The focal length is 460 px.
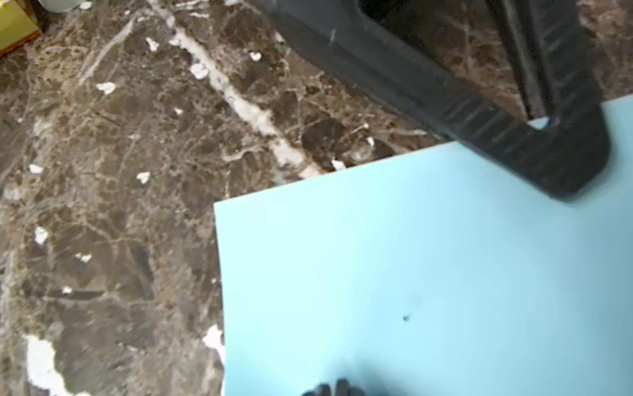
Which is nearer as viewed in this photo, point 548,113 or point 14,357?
point 548,113

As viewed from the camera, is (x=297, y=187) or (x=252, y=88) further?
(x=252, y=88)

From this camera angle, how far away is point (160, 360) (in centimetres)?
12.2

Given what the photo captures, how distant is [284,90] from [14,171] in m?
0.10

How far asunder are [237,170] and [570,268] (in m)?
0.09

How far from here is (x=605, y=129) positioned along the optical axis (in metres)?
0.10

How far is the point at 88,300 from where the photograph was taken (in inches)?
5.25

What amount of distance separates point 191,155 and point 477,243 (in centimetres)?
8.9

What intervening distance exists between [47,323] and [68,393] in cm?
2.0

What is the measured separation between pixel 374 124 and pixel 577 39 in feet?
0.19

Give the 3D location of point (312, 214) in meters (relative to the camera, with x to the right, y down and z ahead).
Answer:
(-0.001, 0.004, 0.128)

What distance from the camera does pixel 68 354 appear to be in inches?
5.02

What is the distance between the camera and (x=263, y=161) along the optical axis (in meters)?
0.14

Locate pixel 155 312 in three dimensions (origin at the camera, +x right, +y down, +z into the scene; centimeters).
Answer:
(-4.2, 2.7, 12.8)

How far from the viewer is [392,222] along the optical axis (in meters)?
0.12

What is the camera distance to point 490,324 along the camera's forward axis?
0.352 feet

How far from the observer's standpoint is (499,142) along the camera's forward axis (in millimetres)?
97

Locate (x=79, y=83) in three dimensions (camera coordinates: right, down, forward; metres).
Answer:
(-0.090, -0.041, 0.175)

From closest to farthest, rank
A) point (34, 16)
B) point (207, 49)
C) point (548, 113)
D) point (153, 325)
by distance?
point (548, 113), point (153, 325), point (207, 49), point (34, 16)

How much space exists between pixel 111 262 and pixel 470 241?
9.9cm

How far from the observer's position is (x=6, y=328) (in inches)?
5.32

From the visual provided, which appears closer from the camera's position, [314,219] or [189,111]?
[314,219]

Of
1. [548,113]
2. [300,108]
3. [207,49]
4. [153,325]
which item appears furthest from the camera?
[207,49]
